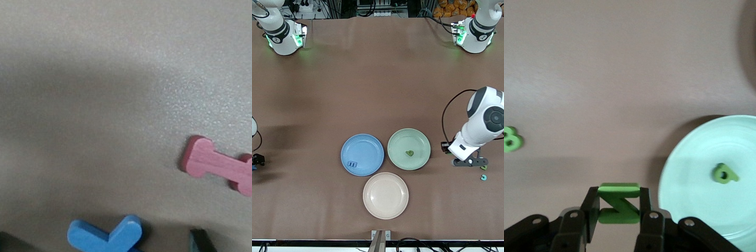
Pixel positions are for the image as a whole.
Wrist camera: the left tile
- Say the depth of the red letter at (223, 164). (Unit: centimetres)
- ~14.1 centimetres
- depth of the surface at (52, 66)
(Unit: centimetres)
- ~13.8 centimetres
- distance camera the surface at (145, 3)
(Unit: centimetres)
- ~13.7 centimetres
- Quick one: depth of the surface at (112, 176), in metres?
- ~0.144 metres
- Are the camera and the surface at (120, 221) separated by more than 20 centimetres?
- nope
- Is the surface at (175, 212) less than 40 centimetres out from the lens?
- yep
